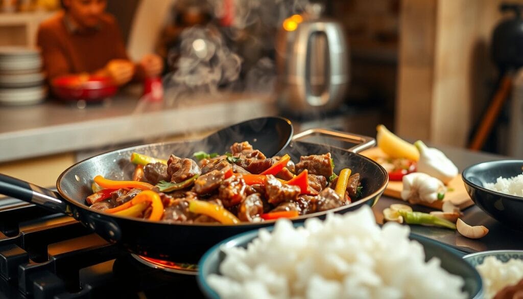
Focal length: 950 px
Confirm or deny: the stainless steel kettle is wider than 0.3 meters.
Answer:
No
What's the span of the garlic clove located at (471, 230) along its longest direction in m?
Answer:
0.03
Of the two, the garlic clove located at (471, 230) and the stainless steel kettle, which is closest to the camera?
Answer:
garlic clove
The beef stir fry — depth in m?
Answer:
0.82
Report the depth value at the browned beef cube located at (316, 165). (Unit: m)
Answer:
0.92
